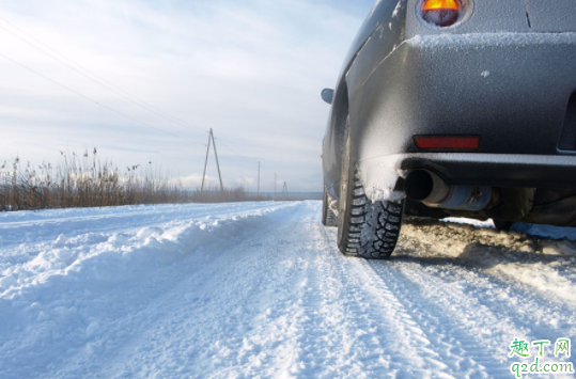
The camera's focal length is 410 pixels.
From this vantage point, how far off is the chrome exhaust pipe seen at [445, 192] (centimeters)?

approximately 110.0 cm

From this vantage point, how far off is the black tire seen at [364, 217] (centimeters)?

approximately 122.6 cm

From this vantage point, how far off is the spot at pixel [571, 13] (centimeters)?

approximately 82.3 cm

From this vantage point, how far off is the spot at pixel [420, 79] (centimeters)?

approximately 88.0 cm

From this vantage point, how far off is the spot at pixel [352, 224] (centimeters)?

approximately 125.3 cm

From this vantage point, how far off is the spot at pixel [460, 54] (centimeters)?

approximately 85.2 cm

